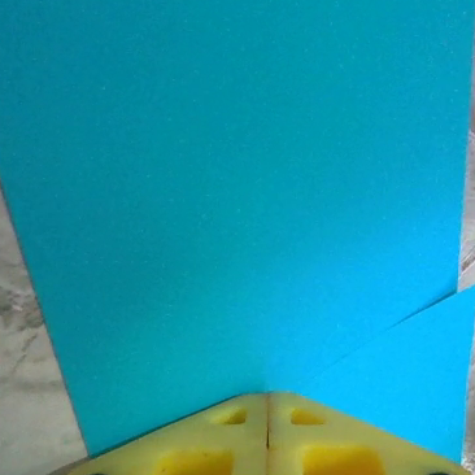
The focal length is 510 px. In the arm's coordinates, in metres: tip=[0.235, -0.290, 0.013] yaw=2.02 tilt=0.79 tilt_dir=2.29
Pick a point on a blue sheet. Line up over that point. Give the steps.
Blue sheet: pixel (222, 105)
Spot straight below the gripper: (258, 418)
Error right in the image ≈ -0.008 m
Error up in the image ≈ 0.056 m
Image right, in the arm's axes = (cos(yaw), sin(yaw)) = (cos(2.02), sin(2.02)) = (-0.434, 0.901)
Image up, in the arm's axes = (-sin(yaw), cos(yaw)) = (-0.901, -0.434)
Move = error right · image right + error up · image up = -0.008 · (-0.434, 0.901) + 0.056 · (-0.901, -0.434) = (-0.047, -0.032) m
New position = tip + move = (0.235, -0.290) + (-0.047, -0.032) = (0.188, -0.322) m
Length of the move = √((-0.047)² + (-0.032)²) = 0.057 m
Lined up already (within 0.02 m)? 0.057 ≥ 0.02, so no
